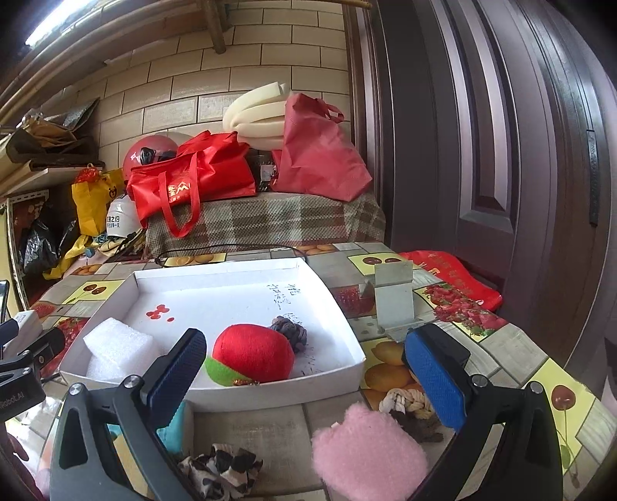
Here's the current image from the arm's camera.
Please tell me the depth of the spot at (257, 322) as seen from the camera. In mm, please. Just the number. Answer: 290
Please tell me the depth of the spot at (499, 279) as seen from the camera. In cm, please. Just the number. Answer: 45.8
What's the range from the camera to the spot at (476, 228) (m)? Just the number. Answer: 0.538
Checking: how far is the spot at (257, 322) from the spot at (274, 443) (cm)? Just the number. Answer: 16.6
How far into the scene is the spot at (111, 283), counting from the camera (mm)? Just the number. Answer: 394
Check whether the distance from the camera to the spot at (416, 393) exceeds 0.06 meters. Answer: yes
